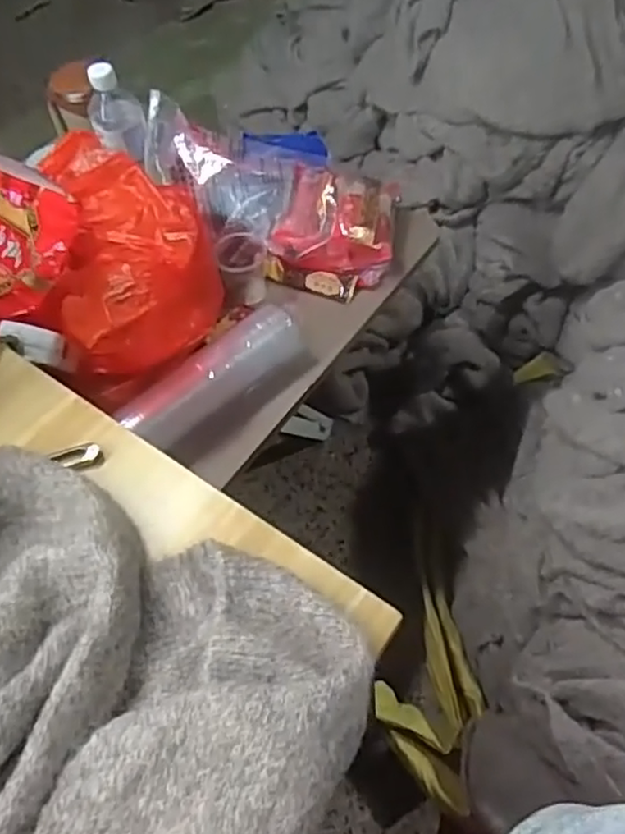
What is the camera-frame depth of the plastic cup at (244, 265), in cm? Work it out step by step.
Edges: (241, 232), (241, 306)
True span across the view: about 9.9 cm
Span in pixels = 306 - 232 = 74 px
Focal length: about 660 px
Distance from the camera = focal length * true span / span in pixels = 660 * 9.9 / 74 = 88.3 cm
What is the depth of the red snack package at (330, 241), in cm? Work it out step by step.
Edges: (352, 176), (316, 294)
True span across the view: about 16.7 cm
Span in pixels = sqrt((352 - 316)^2 + (294 - 176)^2) = 123 px
Distance from the camera = focal length * true span / span in pixels = 660 * 16.7 / 123 = 89.6 cm
